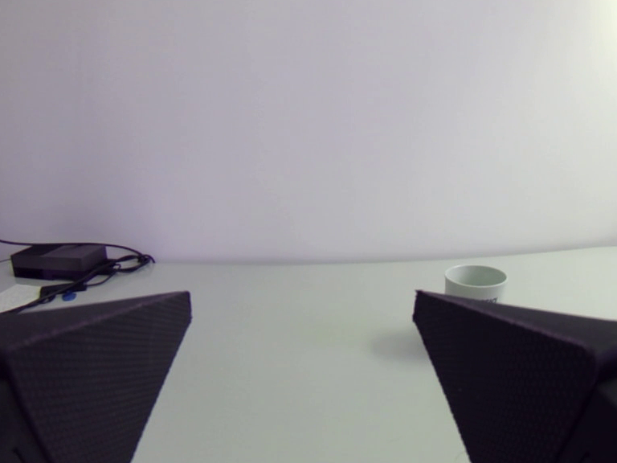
Is it the case that the surface at (568, 424) lies farther from the camera than the surface at (283, 38)? Answer yes or no.
Answer: No.
Quick one: how much further out is the surface at (454, 199) than the surface at (190, 391)?
Answer: Approximately 41.2 cm.
What's the depth of the surface at (216, 301) in this frame?
Answer: Approximately 61.8 cm.
depth of the surface at (46, 276)
Answer: Approximately 68.0 cm.
How far away does the surface at (25, 31) sit from the point where this was shot?
Answer: Approximately 68.0 cm.
dist the surface at (25, 31) to the surface at (46, 276)?
Answer: Approximately 69.4 cm.
